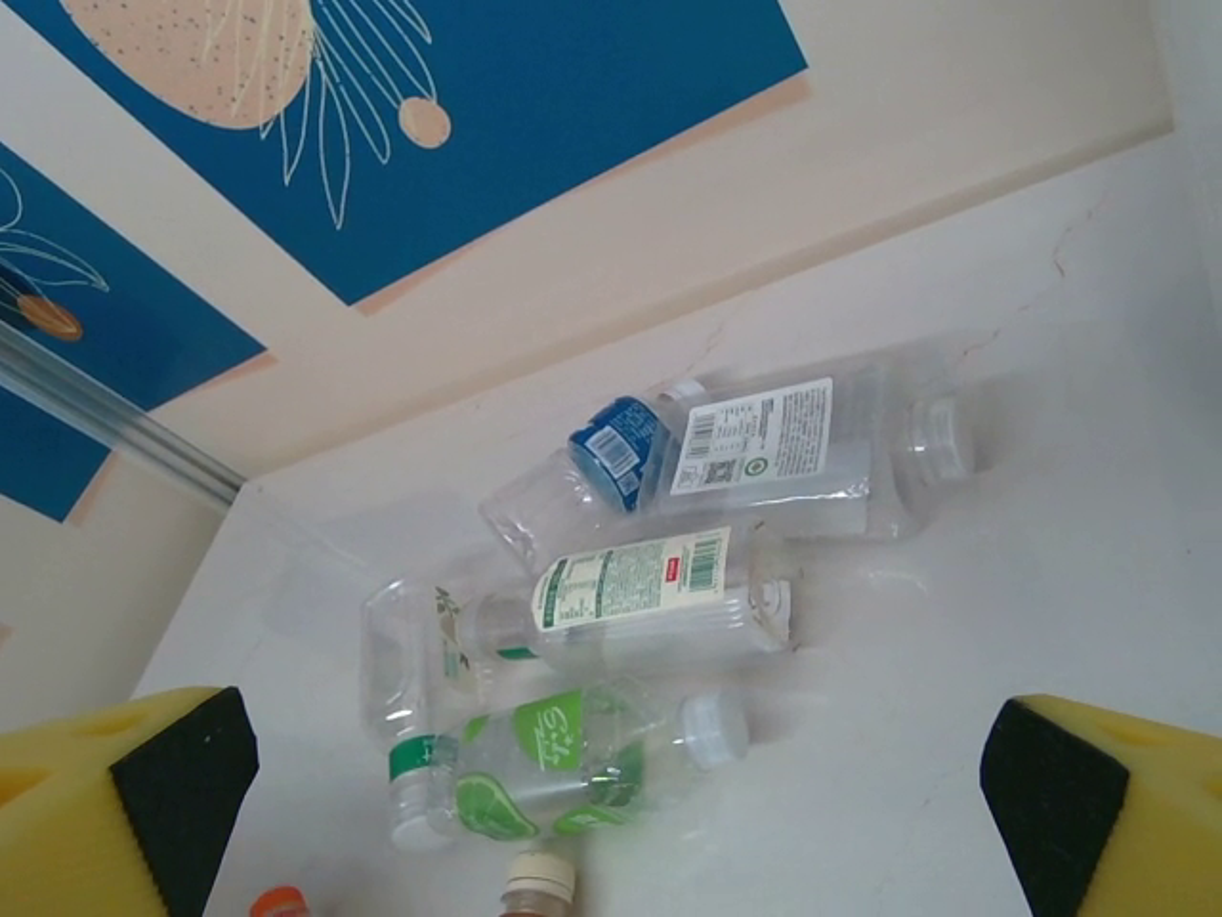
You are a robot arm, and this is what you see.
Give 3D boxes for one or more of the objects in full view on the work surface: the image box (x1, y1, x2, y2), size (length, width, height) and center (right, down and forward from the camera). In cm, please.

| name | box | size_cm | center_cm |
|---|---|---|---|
| clear plastic bottle | [456, 523, 790, 676] | [19.8, 5.1, 6.6] | [0.0, 8.9, 39.2] |
| clear plastic bottle | [430, 680, 748, 841] | [16.4, 5.2, 5.7] | [-1.0, 14.8, 35.6] |
| clear plastic bottle | [638, 355, 976, 539] | [16.1, 8.3, 5.2] | [10.0, 0.6, 38.7] |

